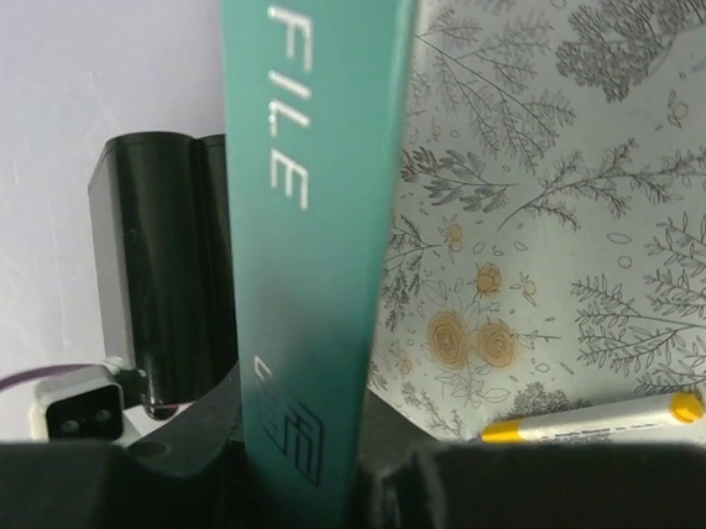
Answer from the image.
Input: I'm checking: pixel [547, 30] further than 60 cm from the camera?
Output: no
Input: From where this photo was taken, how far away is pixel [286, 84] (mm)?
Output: around 55 mm
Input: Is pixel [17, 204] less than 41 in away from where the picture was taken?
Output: yes
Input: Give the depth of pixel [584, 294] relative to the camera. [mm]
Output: around 278 mm
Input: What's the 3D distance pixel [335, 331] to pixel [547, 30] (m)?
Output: around 0.276 m
